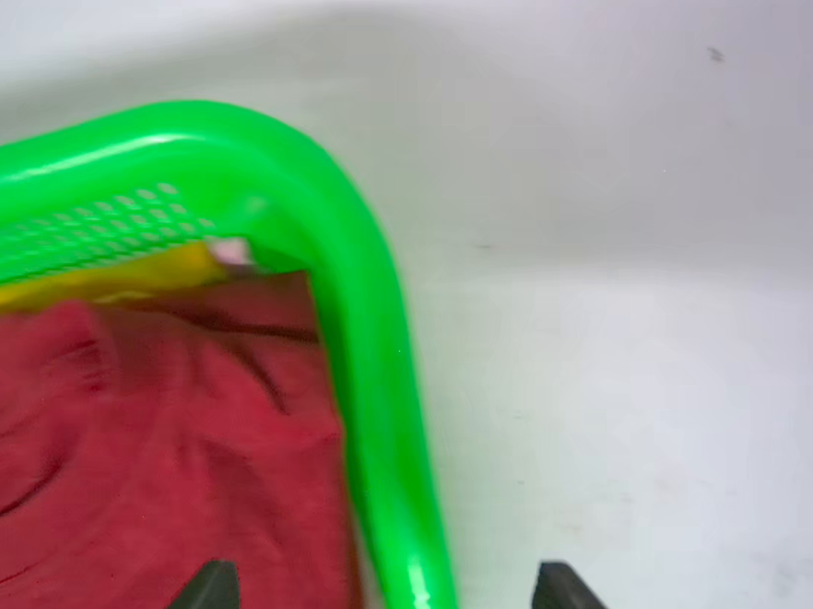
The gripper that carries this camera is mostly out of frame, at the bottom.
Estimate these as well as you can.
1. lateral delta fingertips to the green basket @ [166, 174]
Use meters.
left: 0.064 m
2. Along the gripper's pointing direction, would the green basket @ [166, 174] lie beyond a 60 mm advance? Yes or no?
yes
